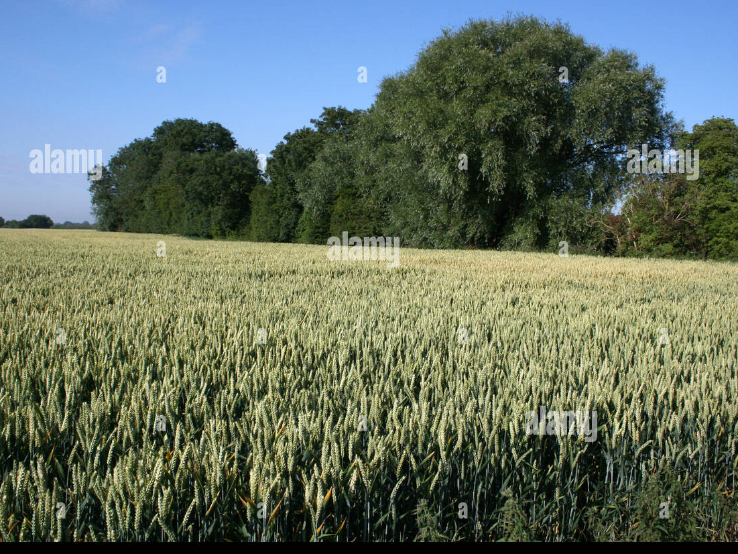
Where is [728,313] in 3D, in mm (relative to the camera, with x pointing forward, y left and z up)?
(6012, -4408, -449)

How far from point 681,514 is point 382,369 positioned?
67.9 inches

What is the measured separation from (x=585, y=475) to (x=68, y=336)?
4.02m

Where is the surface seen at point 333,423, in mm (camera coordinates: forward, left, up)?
(2365, 175, -716)

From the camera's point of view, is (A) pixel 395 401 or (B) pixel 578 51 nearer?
(A) pixel 395 401

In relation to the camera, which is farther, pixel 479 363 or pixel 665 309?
pixel 665 309

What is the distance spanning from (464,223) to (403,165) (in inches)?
169

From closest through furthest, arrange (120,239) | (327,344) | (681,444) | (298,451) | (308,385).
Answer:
(298,451) < (681,444) < (308,385) < (327,344) < (120,239)

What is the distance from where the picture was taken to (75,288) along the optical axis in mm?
7157

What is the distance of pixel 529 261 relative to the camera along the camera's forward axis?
14093 millimetres

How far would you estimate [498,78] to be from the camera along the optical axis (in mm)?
21189

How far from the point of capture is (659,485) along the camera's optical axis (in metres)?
2.13

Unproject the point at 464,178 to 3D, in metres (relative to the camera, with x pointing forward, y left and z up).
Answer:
(22.42, -4.40, 4.52)

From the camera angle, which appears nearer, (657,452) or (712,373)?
(657,452)

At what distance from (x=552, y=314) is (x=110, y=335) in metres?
4.50

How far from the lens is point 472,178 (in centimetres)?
2334

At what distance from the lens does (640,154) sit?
73.6 feet

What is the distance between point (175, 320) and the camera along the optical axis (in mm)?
4848

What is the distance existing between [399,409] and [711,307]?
5.92 m

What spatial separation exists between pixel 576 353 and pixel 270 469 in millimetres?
2833

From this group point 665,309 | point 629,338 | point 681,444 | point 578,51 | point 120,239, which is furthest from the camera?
point 120,239

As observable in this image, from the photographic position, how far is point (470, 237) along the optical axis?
2543 centimetres

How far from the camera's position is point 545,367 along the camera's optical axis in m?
3.32
